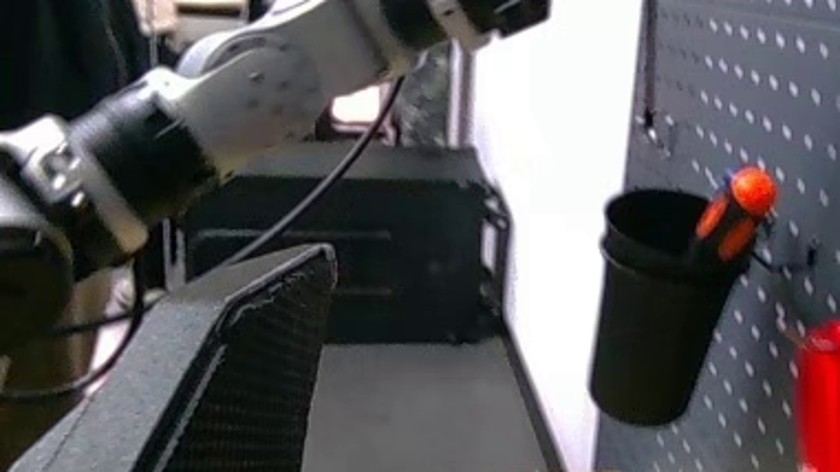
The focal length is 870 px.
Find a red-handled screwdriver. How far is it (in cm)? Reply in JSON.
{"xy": [744, 204], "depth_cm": 40.1}
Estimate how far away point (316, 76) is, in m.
0.402
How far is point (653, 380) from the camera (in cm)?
47.2
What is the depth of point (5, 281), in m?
0.333
